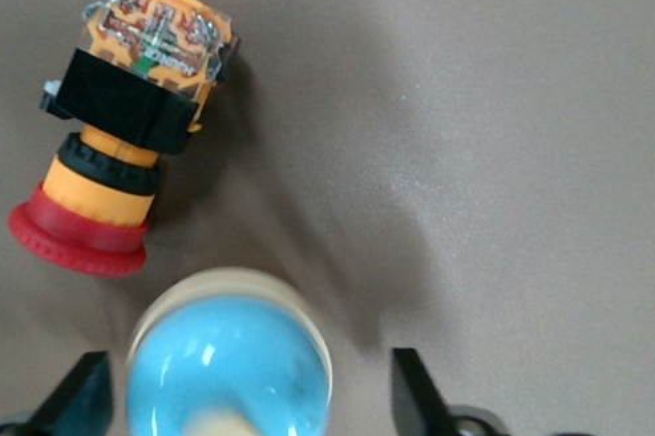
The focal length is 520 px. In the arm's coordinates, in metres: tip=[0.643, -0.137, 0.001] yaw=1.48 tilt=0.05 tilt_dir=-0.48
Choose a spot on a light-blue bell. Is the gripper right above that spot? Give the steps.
Light-blue bell: at (229, 386)
Spot straight below the gripper: (250, 362)
Error right in the picture ≈ -0.003 m
Error up in the picture ≈ 0.011 m (as if seen from straight overhead; perspective puts the point's pixel below the landing spot)
Picture right, in the arm's axes = (cos(yaw), sin(yaw)) = (cos(1.48), sin(1.48)) = (0.091, 0.996)
Picture up, in the arm's axes = (-sin(yaw), cos(yaw)) = (-0.996, 0.091)
Move = error right × picture right + error up × picture up = -0.003 × (0.091, 0.996) + 0.011 × (-0.996, 0.091) = (-0.011, -0.002) m
Target = tip + move = (0.643, -0.137) + (-0.011, -0.002) = (0.632, -0.139) m
Distance to move = √((-0.011)² + (-0.002)²) = 0.011 m
Lined up (within 0.02 m)? 0.011 < 0.02, so yes
